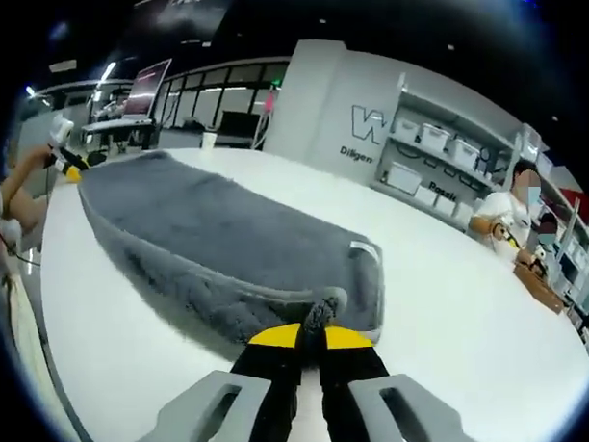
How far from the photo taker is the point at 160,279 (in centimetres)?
14.0

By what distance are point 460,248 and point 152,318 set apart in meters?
0.771

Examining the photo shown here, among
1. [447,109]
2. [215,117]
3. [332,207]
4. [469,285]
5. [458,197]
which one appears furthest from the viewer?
[215,117]

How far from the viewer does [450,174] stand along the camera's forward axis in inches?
80.05

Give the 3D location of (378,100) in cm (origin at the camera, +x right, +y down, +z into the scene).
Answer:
(110.6, -164.9, 224.4)

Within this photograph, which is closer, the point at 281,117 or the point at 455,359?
the point at 455,359

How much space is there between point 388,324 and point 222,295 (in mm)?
157

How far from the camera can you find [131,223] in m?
0.204

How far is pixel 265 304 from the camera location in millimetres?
137

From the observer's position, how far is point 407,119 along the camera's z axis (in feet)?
6.913

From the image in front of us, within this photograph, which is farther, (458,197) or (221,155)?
(458,197)

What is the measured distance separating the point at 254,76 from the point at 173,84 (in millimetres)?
3130

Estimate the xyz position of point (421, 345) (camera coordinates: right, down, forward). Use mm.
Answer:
(123, 121, 144)

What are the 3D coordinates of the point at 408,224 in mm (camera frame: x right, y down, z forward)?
(351, 8, 561)

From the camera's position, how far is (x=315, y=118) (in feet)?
8.358

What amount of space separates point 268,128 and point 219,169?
100.07 inches

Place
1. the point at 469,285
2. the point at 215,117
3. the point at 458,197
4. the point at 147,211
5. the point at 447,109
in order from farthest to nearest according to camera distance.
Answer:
the point at 215,117, the point at 458,197, the point at 447,109, the point at 469,285, the point at 147,211

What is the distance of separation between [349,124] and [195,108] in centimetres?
390.0

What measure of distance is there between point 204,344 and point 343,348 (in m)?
0.096

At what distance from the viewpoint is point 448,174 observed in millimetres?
2047

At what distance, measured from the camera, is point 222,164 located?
0.646 m

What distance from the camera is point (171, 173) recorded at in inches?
16.10

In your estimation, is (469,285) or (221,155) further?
(221,155)
